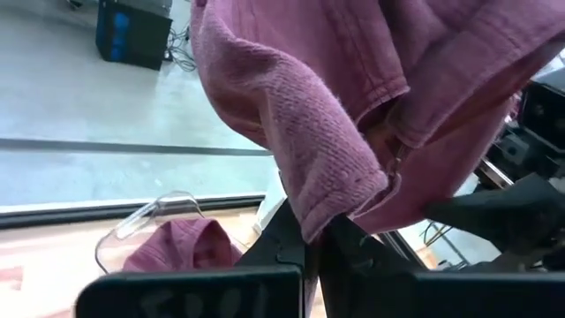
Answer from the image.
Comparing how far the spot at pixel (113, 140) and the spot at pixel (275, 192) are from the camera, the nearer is the spot at pixel (275, 192).
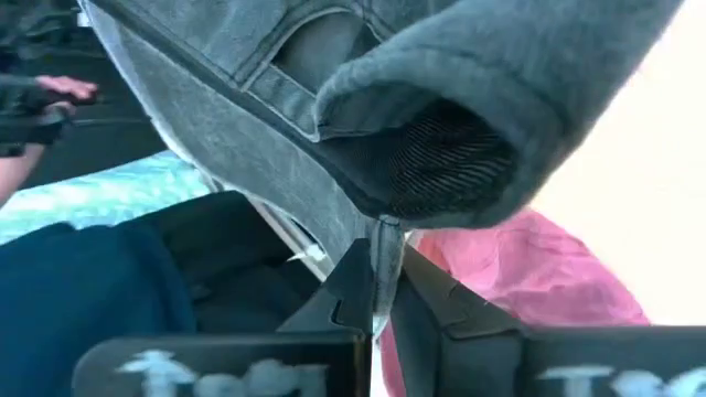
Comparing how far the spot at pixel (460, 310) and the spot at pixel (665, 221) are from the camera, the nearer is the spot at pixel (460, 310).
